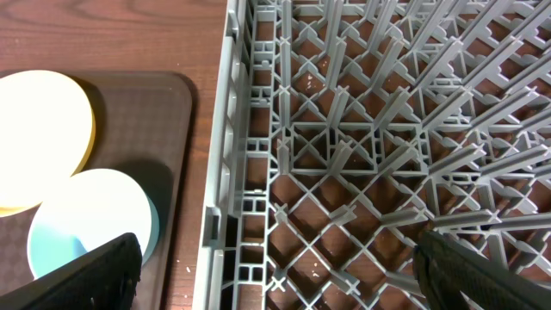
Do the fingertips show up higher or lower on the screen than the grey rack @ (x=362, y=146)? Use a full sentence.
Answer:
The fingertips are lower in the picture.
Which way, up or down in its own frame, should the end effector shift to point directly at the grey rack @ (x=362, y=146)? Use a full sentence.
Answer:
For pointing at the grey rack @ (x=362, y=146), the required vertical shift in the gripper's own frame is down.
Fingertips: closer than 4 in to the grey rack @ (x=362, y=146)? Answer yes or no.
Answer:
No.
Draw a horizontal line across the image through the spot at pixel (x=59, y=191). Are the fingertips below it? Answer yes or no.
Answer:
Yes.
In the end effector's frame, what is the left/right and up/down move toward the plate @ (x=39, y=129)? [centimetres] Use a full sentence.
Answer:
In the gripper's frame, pointing the fingers straight at the plate @ (x=39, y=129) calls for a shift of 29.6 cm left and 4.6 cm down.
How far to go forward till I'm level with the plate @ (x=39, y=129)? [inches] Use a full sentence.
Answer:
Only counting the approach direction, the plate @ (x=39, y=129) is forward of the fingertip plane by 10.1 in.
